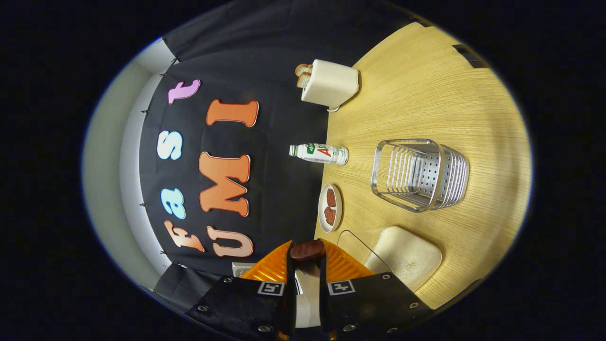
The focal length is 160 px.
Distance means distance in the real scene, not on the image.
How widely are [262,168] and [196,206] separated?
20.37 inches

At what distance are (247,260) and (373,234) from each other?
1.019 metres

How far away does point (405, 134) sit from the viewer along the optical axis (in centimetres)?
26.5

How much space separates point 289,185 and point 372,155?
0.532m

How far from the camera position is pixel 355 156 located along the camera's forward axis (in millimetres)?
483

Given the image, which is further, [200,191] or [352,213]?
[200,191]

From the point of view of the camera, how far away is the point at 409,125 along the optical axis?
9.93 inches

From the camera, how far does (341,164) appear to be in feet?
1.740

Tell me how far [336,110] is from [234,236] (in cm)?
101.5

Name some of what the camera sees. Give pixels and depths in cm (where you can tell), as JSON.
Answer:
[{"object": "rice container", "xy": [407, 255]}, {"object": "chopstick holder", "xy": [419, 174], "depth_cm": 21.1}]

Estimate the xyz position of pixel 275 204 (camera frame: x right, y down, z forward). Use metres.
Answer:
(-0.154, 0.192, 0.841)

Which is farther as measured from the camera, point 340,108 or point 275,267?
point 340,108

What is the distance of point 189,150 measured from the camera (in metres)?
0.730

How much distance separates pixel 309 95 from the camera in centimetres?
51.5

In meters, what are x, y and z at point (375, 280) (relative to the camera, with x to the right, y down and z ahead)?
(0.042, 0.070, 0.061)

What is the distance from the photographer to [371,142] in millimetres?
397

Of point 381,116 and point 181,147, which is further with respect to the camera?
point 181,147

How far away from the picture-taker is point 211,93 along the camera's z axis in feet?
2.270
